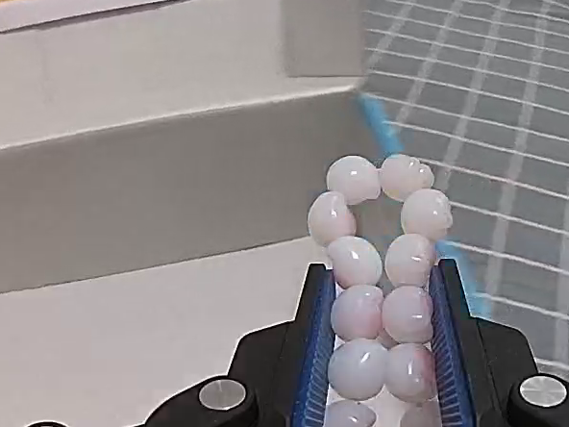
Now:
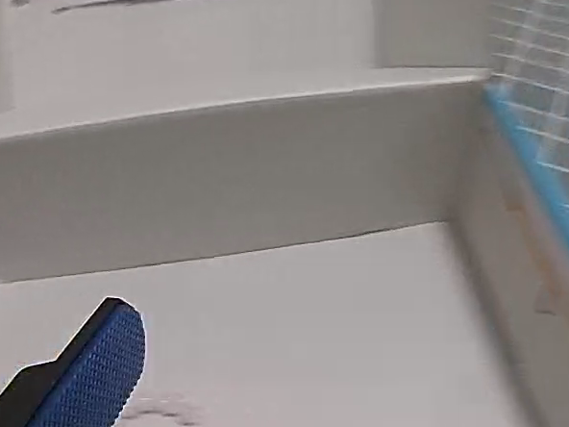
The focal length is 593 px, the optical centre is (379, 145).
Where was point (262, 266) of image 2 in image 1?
[164, 281]
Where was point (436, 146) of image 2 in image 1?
[320, 157]
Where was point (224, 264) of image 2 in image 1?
[128, 280]
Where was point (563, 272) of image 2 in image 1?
hidden
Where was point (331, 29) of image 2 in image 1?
[239, 41]
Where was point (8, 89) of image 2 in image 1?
out of view
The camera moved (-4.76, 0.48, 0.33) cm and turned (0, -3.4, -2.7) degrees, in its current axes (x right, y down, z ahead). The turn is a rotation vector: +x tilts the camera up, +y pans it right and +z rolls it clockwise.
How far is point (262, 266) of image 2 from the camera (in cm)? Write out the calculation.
In image 1: (164, 281)
Lens distortion: too large to triangulate
Depth by eye: about 35.8 cm
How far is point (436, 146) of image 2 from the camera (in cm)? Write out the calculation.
In image 1: (320, 157)
Lens distortion: small
Without the rotation = (320, 157) rotated by (0, 3.4, 2.7) degrees = (355, 155)
Shift in x = 355 - 436 = -81 px
Pixels from centre = 355 - 379 = -24 px
Depth = (focal length * move right - pixels from centre * move ahead) / shift = (593 * (-4.76) - (-24) * 0.33) / (-81) = (-2822.68 - (-7.92)) / (-81) = -2814.76 / (-81) = 34.8 cm
